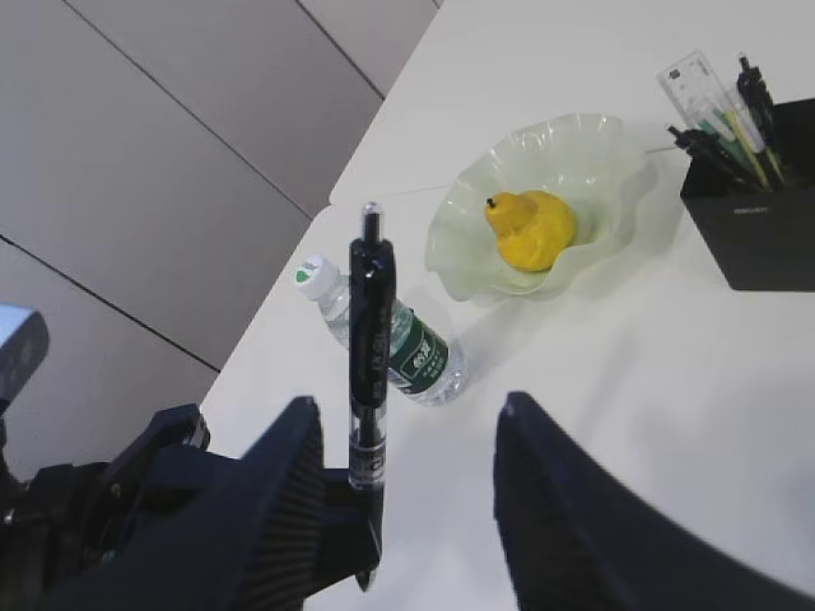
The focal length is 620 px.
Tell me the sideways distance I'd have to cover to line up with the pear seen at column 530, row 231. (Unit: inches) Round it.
right: 5 in
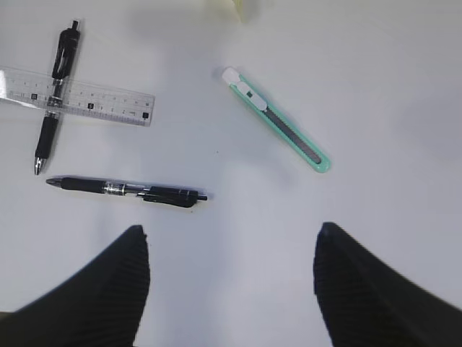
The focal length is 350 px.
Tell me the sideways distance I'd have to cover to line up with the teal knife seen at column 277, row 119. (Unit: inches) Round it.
right: 2 in
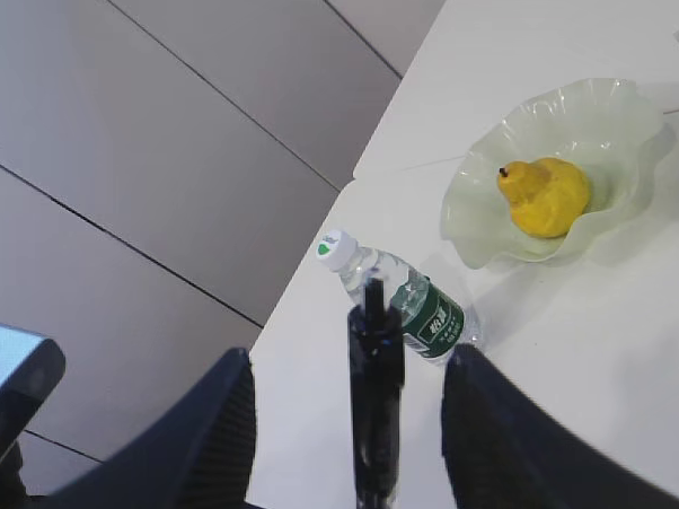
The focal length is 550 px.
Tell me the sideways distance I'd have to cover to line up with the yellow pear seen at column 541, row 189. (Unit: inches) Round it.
right: 7 in
